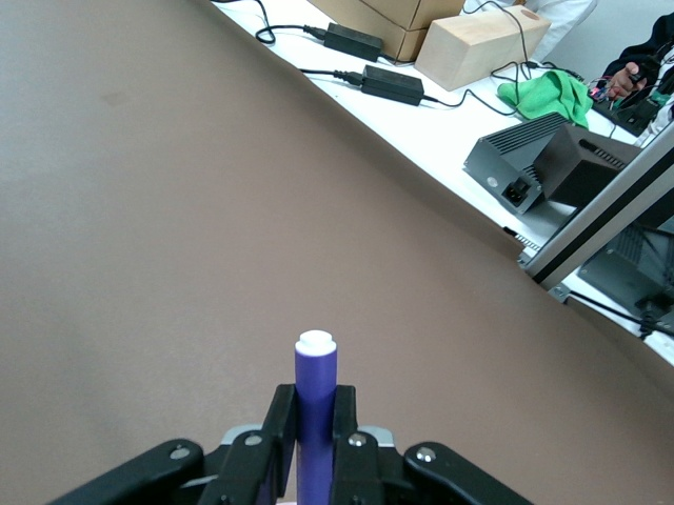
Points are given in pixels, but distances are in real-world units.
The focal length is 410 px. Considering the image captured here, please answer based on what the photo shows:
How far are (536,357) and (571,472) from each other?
108 millimetres

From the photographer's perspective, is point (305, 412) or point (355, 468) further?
point (305, 412)

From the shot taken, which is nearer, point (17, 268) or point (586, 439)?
point (17, 268)

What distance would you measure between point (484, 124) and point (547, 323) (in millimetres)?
408

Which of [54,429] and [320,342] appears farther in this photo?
[54,429]

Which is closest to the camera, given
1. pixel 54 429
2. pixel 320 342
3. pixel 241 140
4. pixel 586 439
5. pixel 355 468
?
pixel 355 468

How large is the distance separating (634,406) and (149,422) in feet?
1.493

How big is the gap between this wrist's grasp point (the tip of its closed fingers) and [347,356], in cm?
20.8

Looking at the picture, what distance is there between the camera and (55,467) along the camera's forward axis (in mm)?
269

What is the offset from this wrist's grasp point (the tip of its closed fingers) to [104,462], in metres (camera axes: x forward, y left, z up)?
(0.113, 0.151, -0.079)

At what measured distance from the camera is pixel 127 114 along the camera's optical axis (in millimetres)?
495

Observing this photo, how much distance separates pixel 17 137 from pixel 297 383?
0.465m

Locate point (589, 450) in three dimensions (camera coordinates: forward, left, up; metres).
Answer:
(0.370, -0.228, -0.177)

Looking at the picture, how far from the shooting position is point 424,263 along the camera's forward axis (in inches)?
18.20

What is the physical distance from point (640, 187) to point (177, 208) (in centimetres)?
44.2

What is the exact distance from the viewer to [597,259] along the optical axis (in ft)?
1.675

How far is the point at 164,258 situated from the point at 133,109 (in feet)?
0.774

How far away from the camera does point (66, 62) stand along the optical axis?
0.527 meters

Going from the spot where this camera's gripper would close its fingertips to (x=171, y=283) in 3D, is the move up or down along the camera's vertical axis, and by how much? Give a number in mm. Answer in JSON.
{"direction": "up", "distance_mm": 38}

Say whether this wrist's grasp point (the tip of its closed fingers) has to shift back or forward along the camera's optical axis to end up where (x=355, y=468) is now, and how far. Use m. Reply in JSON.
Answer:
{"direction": "back", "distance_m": 0.063}

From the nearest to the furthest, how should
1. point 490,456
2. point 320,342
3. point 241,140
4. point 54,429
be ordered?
point 320,342 < point 54,429 < point 490,456 < point 241,140

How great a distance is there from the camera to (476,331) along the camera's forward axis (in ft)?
1.380

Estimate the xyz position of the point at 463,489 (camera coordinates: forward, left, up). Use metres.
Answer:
(0.095, -0.029, -0.055)

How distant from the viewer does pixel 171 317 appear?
0.352 metres

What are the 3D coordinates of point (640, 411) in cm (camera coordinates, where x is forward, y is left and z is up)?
(40.9, -30.4, -15.7)

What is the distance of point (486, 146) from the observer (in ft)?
1.889

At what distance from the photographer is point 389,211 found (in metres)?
0.500
